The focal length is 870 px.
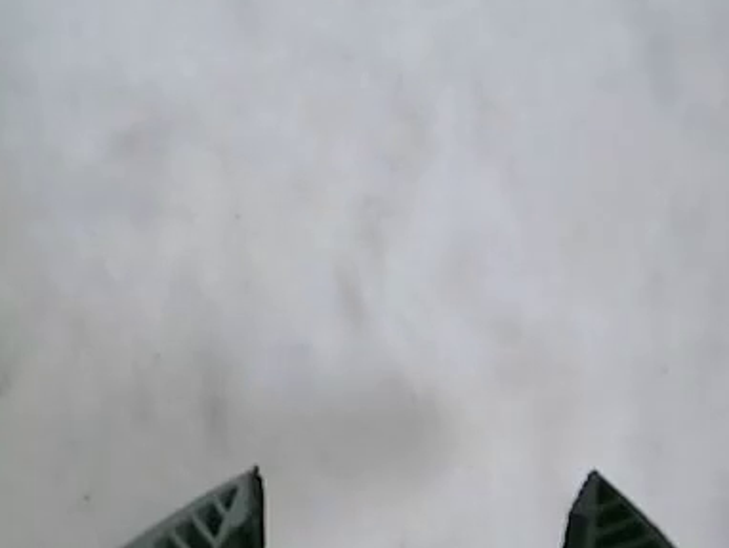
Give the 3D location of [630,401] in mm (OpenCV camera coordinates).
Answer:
(40, 19, 134)

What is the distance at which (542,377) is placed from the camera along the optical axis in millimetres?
135

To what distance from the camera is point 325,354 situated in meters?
0.136

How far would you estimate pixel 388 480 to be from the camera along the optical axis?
0.134 metres

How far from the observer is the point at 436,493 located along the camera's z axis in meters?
0.134

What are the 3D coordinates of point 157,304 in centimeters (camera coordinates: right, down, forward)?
(-3.3, 0.5, 13.8)

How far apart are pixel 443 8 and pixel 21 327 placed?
8.4 centimetres

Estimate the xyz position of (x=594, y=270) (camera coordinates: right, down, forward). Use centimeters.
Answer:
(3.5, 0.0, 13.5)

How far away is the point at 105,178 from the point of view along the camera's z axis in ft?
0.458

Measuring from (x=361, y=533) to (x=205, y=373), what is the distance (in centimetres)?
3.5

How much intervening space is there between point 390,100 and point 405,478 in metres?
0.059

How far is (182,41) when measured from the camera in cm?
14.0

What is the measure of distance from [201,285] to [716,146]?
8.1 centimetres

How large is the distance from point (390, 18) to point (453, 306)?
1.80 inches

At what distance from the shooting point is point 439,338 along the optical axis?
13.6cm

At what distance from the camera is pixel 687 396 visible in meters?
0.134

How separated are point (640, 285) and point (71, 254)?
89 mm

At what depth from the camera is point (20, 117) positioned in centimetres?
14.1
